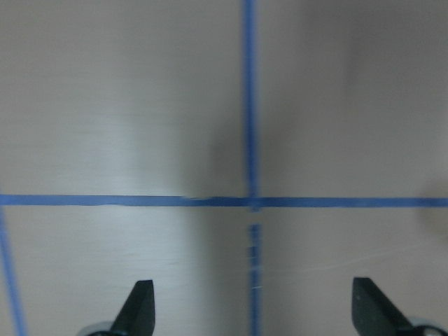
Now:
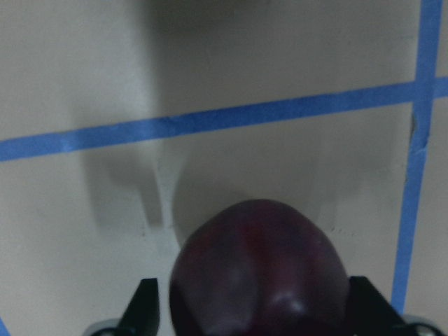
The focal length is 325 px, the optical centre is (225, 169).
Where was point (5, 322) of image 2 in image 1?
out of view
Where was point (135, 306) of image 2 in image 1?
on the gripper
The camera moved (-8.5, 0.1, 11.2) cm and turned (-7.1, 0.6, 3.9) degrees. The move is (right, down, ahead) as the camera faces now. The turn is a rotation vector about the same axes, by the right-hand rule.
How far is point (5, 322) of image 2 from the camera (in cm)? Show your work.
In image 1: out of view, so can't triangulate
Depth by eye ≈ 17.7 cm
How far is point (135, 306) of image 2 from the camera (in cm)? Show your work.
In image 1: it moves with the camera, so can't triangulate
Depth by eye ≈ 12.2 cm
